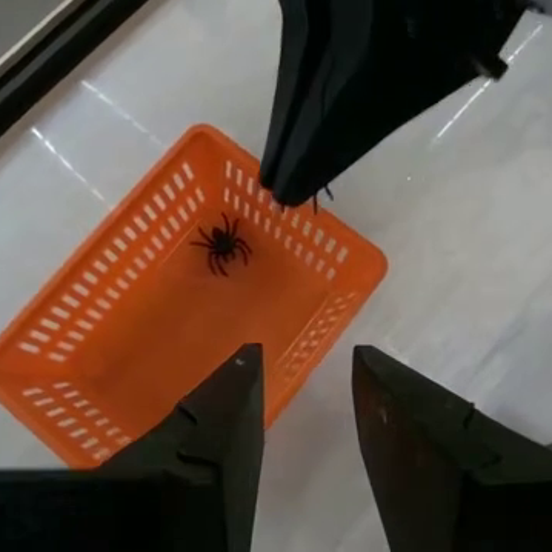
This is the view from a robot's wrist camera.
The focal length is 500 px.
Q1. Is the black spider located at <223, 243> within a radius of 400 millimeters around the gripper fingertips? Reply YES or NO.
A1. YES

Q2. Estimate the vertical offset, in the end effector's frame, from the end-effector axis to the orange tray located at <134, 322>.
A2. down 56 millimeters

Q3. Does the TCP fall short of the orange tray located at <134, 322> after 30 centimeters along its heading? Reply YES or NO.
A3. NO

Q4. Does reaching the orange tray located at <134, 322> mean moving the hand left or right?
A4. left

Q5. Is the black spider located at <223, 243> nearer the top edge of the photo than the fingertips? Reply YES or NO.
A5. YES

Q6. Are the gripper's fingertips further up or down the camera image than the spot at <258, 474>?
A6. up

